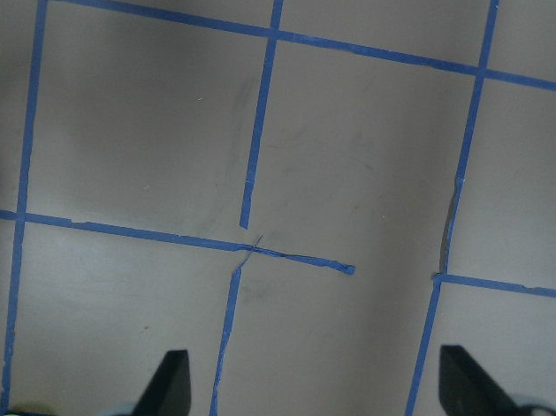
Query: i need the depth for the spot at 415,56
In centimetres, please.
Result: 45.7 cm
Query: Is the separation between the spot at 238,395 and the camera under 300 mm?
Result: Nope
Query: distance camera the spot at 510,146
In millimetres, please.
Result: 474 mm
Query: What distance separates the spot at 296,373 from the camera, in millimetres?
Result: 497 mm
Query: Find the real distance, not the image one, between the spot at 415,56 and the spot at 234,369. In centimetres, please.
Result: 41.8 cm
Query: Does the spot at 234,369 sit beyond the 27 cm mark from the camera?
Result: Yep
